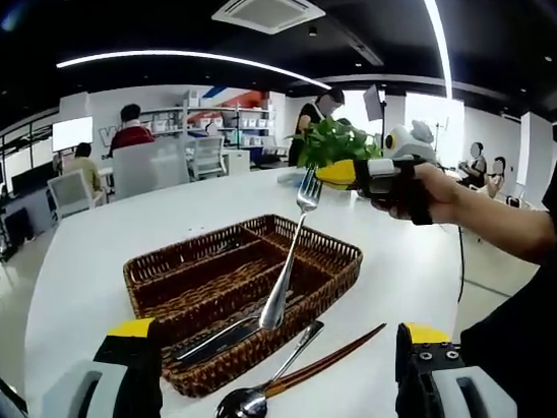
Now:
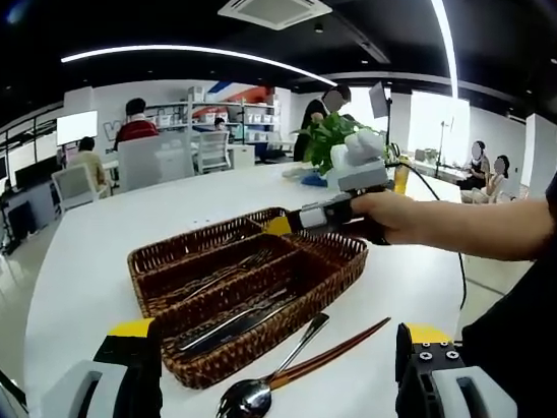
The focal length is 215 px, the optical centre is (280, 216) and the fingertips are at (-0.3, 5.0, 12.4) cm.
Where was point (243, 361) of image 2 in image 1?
[239, 370]
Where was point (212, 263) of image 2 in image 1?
[207, 273]
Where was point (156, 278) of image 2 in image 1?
[151, 287]
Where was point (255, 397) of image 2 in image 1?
[252, 404]
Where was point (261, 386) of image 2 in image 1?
[257, 395]
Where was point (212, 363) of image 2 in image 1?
[208, 372]
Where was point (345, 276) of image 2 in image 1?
[339, 283]
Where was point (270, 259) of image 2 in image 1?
[265, 268]
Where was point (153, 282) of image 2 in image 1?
[149, 291]
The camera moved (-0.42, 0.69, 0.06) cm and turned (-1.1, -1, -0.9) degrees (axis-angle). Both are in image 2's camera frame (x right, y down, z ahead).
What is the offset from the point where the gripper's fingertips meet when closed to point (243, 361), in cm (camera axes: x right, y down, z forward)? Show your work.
Same point in image 1: (239, 370)
Lens distortion: too large to triangulate
Depth by eye: about 19.3 cm
Right of the camera: about -4.0 cm
Down from the camera: about 15.7 cm
From the fingertips = (right, down, depth) - fingertips = (-4.0, 15.7, 19.3) - (-0.3, 5.0, 12.4) = (-3.7, 10.7, 6.9) cm
If I closed now, would that point be between the fingertips? no
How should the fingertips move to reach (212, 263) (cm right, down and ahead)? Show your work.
Same point in image 1: (207, 273)
Lens distortion: small
Without the rotation = (207, 273) rotated by (1.1, 1, 0.9) degrees = (211, 267)
Shift in y = 267 - 263 = 4 px, too small to triangulate
Depth by eye: about 34.7 cm
Right of the camera: about -11.5 cm
Down from the camera: about 8.0 cm
From the fingertips = (right, down, depth) - fingertips = (-11.5, 8.0, 34.7) - (-0.3, 5.0, 12.4) = (-11.2, 3.0, 22.3) cm
If I closed now, would that point be between the fingertips? no
